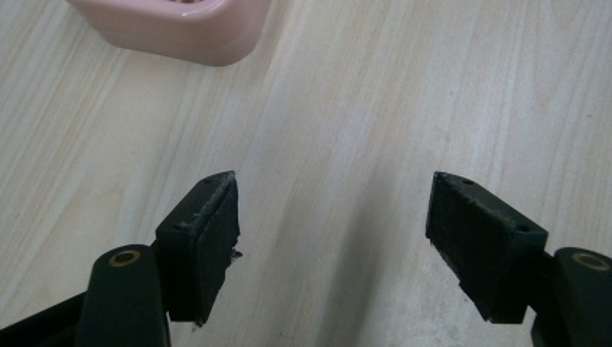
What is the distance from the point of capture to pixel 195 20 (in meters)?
0.121

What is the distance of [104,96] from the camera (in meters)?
0.150

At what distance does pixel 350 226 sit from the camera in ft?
0.439

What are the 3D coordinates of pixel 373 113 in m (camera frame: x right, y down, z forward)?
(0.030, -0.027, 0.141)

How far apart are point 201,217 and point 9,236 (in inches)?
5.12

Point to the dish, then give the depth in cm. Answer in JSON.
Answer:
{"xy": [179, 28], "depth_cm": 12.6}

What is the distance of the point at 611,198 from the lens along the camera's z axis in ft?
0.429

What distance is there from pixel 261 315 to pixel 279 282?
0.050ft

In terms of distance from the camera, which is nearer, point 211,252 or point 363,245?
point 211,252

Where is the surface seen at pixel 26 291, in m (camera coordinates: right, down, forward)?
(-0.122, 0.051, 0.136)

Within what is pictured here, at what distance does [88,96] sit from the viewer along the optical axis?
0.150 meters

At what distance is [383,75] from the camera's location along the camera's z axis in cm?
14.4

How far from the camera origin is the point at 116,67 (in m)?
0.152

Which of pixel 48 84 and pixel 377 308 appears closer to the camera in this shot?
pixel 377 308

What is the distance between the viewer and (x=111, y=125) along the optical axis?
0.147 metres

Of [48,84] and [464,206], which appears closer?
[464,206]

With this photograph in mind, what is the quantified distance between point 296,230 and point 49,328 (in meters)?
0.088

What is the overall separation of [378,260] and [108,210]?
0.121 metres
